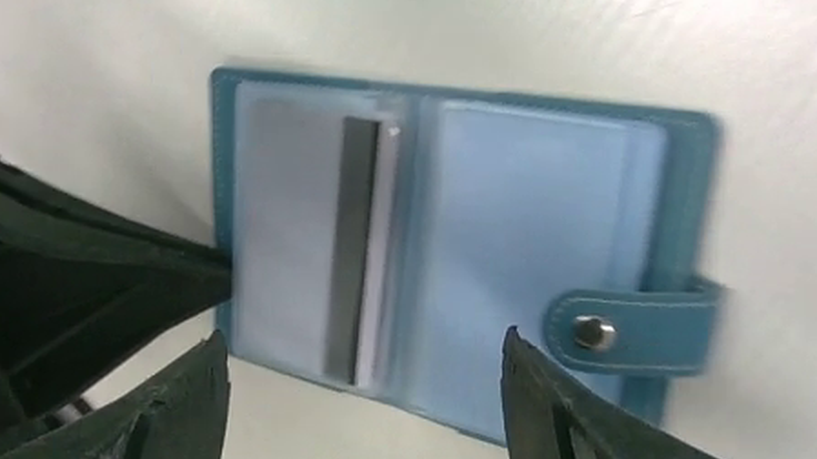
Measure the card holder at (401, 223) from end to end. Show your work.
Physical span ≈ 16.5 cm
Opposite edges: (218, 241), (717, 287)
Apparent span = √((717 − 218)² + (287 − 241)²) = 501 px
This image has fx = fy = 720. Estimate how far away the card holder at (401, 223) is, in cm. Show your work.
Depth = focal length × physical span ÷ apparent span = 720 × 16.5 ÷ 501 = 23.7 cm
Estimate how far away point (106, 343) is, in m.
0.224
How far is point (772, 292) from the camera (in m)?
0.182
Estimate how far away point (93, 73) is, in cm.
27.7
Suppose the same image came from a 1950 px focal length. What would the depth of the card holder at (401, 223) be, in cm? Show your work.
Depth = focal length × physical span ÷ apparent span = 1950 × 16.5 ÷ 501 = 64.2 cm
